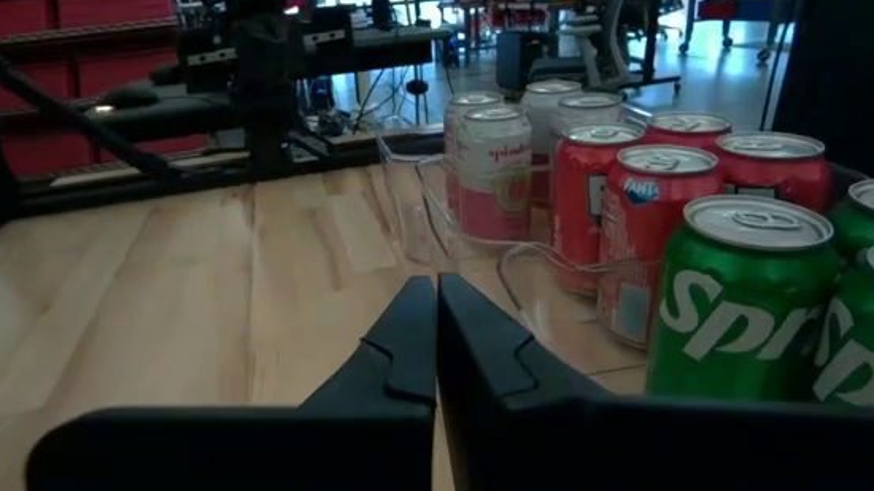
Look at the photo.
For this image, determine the depth of the white-and-pink can @ (496, 132). A rough figure will do. Don't use digits.
forty-four centimetres
How long is the white-and-pink can @ (496, 132) in actual size? A rough figure will do. Don't use digits.
twelve centimetres
Width of the white-and-pink can @ (496, 132) greater than 8.8 centimetres?
no
